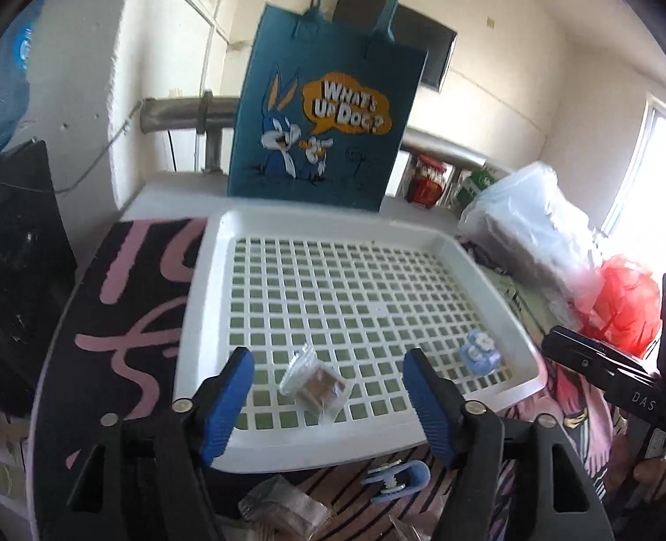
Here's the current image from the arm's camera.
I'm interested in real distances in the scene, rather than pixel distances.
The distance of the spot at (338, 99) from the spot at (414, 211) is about 26.2cm.
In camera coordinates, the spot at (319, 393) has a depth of 15.3cm.
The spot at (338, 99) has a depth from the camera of 34.6cm.
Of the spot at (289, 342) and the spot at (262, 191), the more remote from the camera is the spot at (262, 191).
